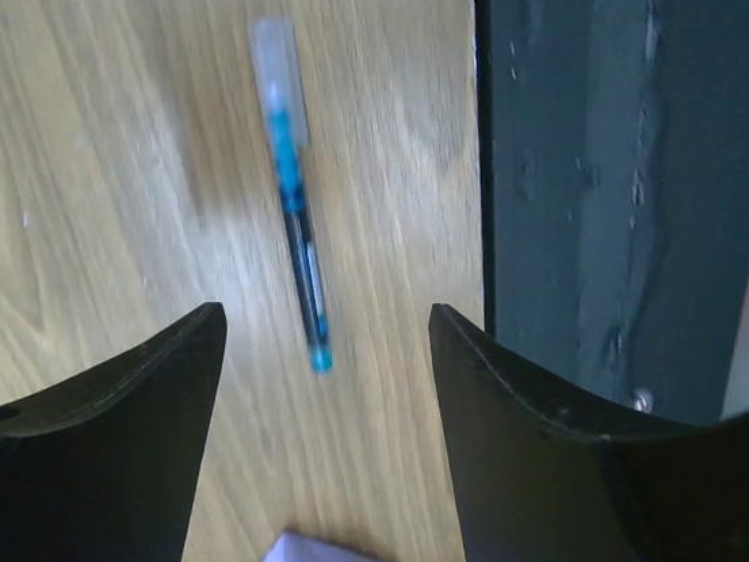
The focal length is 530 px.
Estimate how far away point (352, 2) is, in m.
0.180
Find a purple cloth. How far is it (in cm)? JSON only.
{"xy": [293, 545], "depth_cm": 27.2}
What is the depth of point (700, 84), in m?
0.206
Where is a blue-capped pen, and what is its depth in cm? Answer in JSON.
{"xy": [271, 34], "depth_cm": 18.0}
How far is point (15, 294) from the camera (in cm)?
20.5
